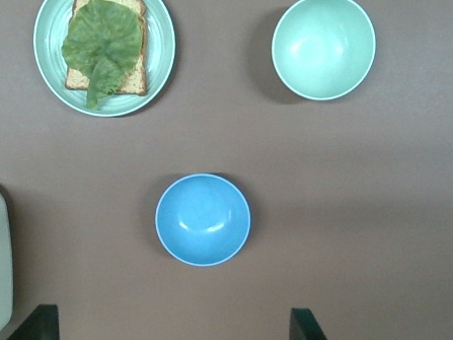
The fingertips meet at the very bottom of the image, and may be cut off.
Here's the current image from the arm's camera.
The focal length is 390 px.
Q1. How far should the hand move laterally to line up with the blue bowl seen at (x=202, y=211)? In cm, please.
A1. right by 1.3 centimetres

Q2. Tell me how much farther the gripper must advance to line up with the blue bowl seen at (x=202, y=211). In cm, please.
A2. 43.8 centimetres

